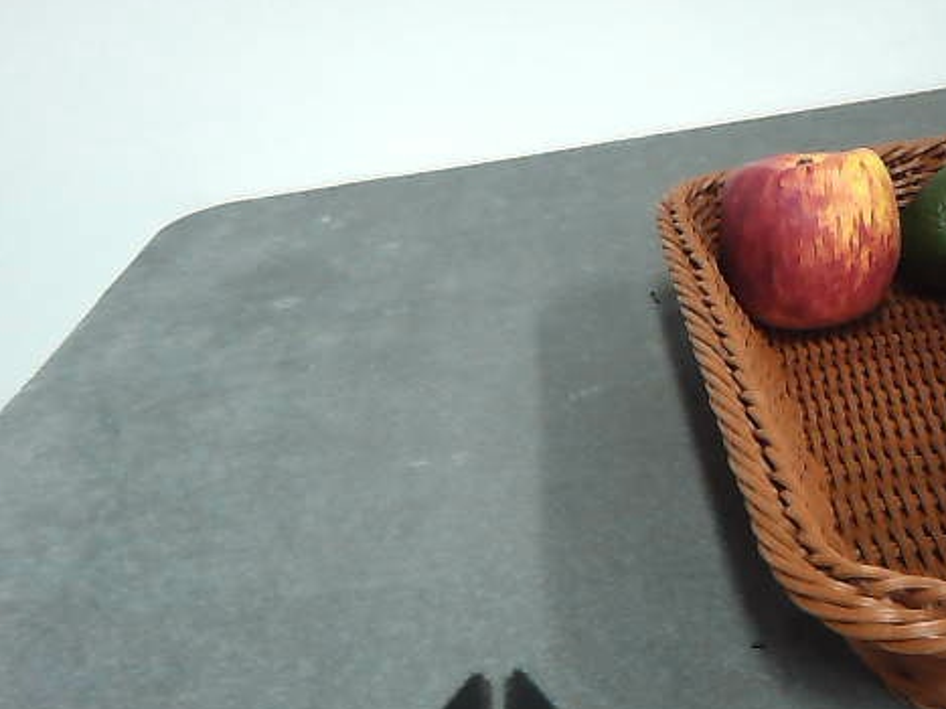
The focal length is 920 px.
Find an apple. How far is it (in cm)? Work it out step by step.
Position in the image: (811, 219)
Endpoints: (720, 238), (898, 238)
Size in pixels = 898 - 720 = 178 px
Actual size: about 6.8 cm
Depth = focal length * actual size / size in pixels = 920 * 6.8 / 178 = 35.1 cm
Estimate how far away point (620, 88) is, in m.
0.677
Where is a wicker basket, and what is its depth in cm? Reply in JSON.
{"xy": [855, 426], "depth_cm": 33.2}
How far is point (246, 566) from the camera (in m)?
0.340
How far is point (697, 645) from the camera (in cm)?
27.4
